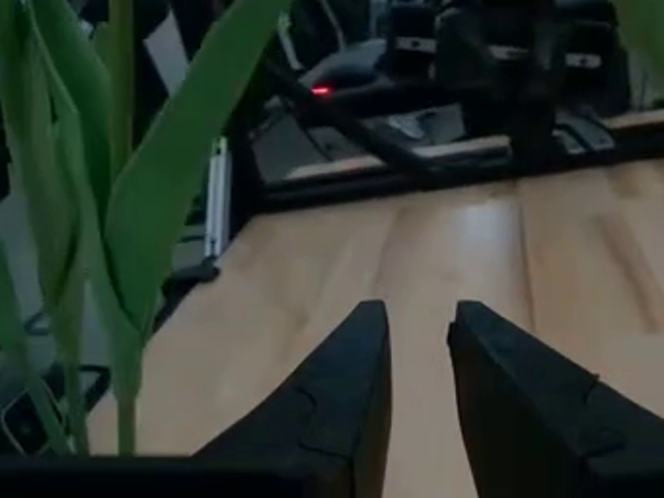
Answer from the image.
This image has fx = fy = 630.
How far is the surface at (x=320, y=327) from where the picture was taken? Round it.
52 centimetres
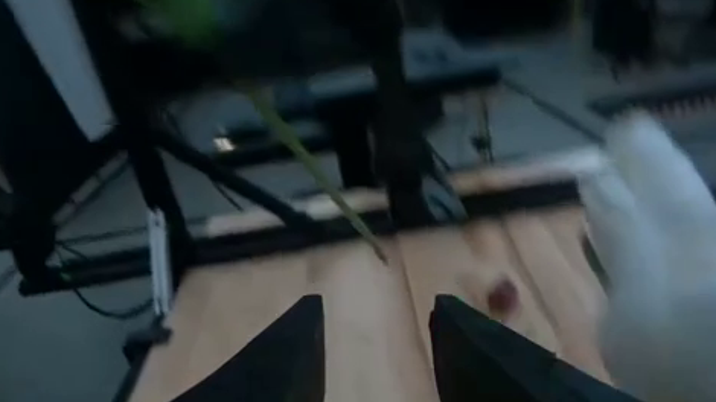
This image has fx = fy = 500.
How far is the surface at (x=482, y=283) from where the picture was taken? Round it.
62 centimetres
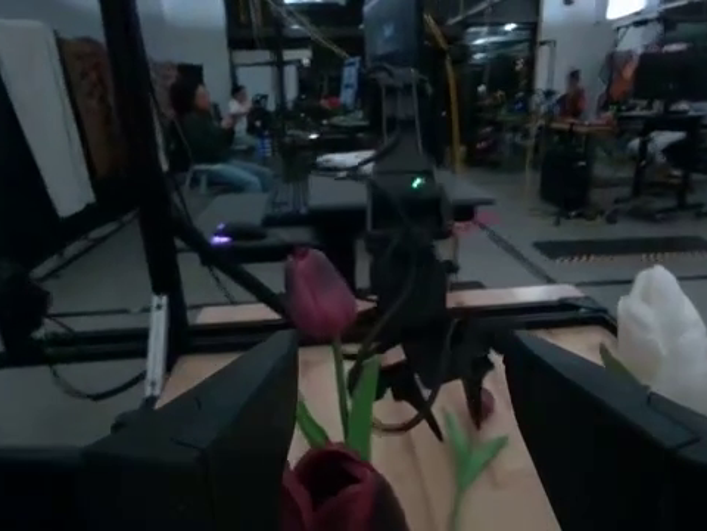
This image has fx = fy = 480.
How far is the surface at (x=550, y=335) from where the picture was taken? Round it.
80 centimetres
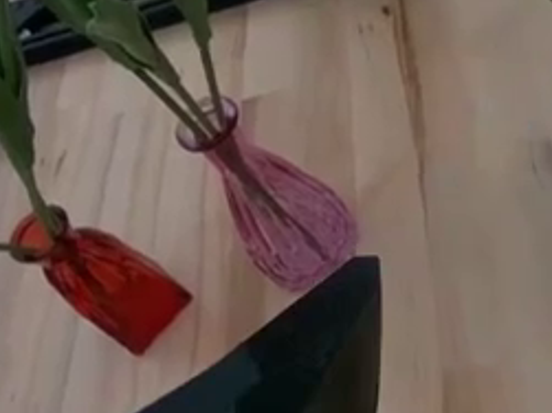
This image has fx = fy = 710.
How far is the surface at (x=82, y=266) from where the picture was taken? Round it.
46 centimetres
